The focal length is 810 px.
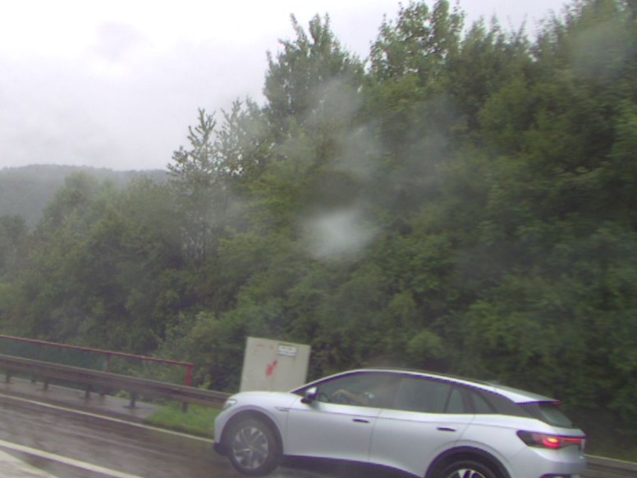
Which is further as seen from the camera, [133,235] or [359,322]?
[133,235]

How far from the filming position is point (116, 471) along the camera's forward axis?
899cm

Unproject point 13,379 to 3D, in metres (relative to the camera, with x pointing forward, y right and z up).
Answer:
(19.58, -7.75, -3.41)

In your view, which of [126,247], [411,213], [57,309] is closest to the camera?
[411,213]

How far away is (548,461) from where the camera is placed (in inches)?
352

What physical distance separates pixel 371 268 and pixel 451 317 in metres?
2.42

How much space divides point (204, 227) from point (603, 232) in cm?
4282

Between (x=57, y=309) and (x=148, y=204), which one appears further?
(x=57, y=309)

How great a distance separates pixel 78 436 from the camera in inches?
466

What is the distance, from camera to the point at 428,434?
949 cm

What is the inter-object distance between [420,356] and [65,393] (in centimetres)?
809

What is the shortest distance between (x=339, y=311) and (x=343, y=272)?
4.04ft

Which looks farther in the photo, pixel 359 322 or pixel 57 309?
pixel 57 309

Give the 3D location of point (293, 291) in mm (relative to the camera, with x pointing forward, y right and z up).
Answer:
(21093, -665, -1282)

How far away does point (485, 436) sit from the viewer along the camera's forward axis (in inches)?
364

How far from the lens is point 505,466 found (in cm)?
916

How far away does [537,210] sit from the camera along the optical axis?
1831cm

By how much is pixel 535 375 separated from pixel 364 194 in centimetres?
1143

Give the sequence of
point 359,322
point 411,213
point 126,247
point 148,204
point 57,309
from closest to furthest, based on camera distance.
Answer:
1. point 359,322
2. point 411,213
3. point 148,204
4. point 126,247
5. point 57,309

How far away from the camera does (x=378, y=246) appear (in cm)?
2084

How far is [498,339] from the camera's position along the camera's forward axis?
16798mm

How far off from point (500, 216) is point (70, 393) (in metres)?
10.2

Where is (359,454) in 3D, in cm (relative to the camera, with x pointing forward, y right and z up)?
(975, 49, -247)
